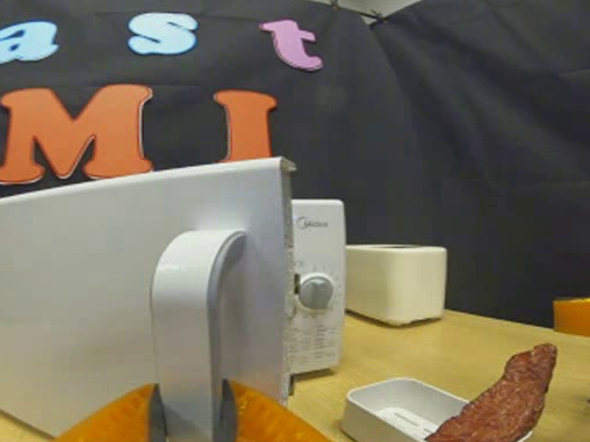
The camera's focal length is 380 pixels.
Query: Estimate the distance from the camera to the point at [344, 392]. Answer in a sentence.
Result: In camera coordinates, the point at [344, 392] has a depth of 34.0cm.
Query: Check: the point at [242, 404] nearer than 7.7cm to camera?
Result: No.
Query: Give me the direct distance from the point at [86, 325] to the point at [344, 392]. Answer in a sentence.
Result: From the point at [86, 325] to the point at [344, 392] it is 27.8cm.
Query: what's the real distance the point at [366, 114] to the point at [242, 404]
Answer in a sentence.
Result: The real-world distance between the point at [366, 114] and the point at [242, 404] is approximately 108.9cm.
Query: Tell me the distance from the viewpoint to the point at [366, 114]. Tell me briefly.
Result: From the lens, the point at [366, 114] is about 108.1cm away.
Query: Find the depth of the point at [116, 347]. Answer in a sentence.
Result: Judging by eye, the point at [116, 347] is 15.4cm from the camera.
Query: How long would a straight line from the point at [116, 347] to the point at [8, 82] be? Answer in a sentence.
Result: The estimated distance from the point at [8, 82] to the point at [116, 347] is 91.0cm.
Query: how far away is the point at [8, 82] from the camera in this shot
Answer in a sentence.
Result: The picture puts the point at [8, 82] at a depth of 65.5cm.
